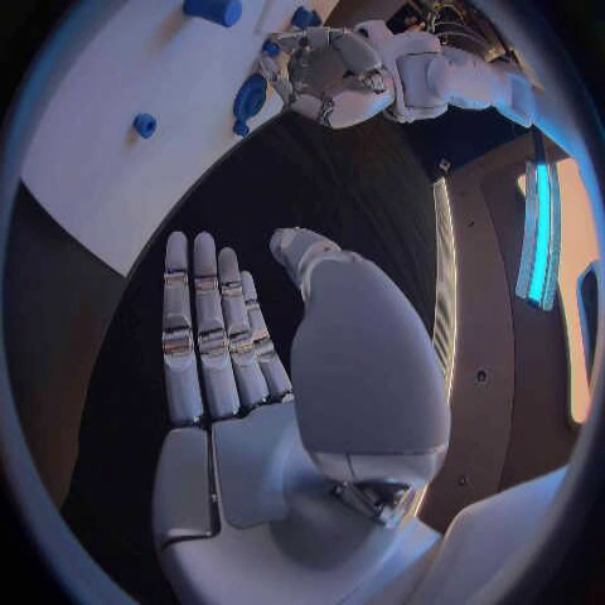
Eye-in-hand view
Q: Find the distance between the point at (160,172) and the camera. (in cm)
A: The camera is separated from the point at (160,172) by 12.1 centimeters.
